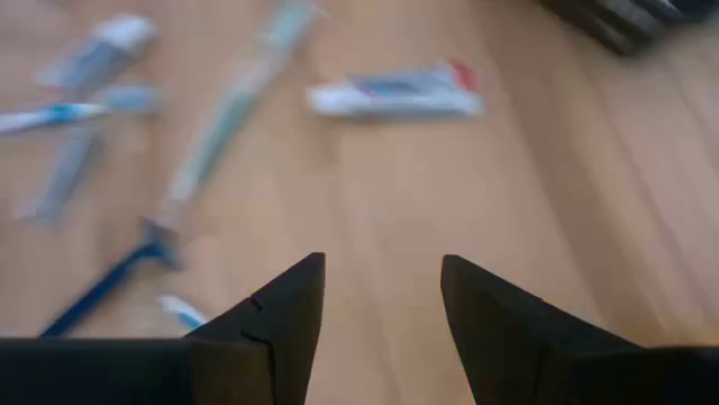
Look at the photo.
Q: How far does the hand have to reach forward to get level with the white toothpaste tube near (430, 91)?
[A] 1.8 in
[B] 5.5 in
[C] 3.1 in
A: B
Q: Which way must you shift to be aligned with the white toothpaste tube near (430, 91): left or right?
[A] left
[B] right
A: B
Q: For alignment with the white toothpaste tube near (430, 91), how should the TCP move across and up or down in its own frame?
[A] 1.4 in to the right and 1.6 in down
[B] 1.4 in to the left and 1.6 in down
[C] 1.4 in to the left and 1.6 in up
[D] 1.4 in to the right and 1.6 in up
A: D
